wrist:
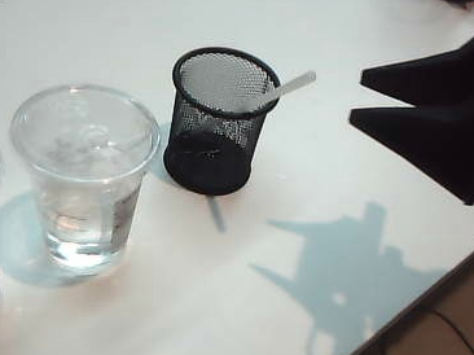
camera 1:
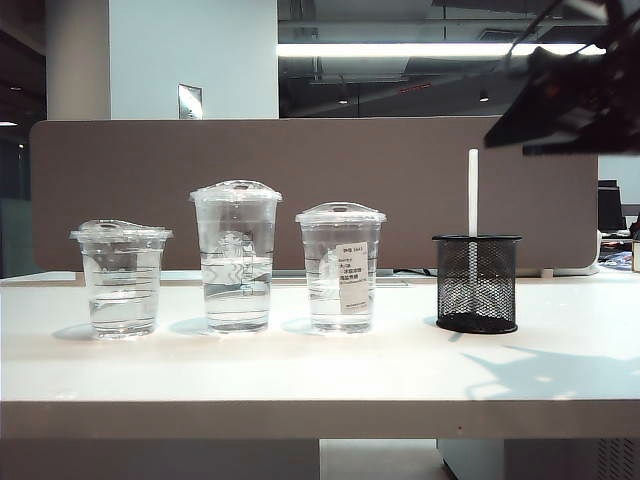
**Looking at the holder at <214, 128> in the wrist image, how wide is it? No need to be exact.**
0.08 meters

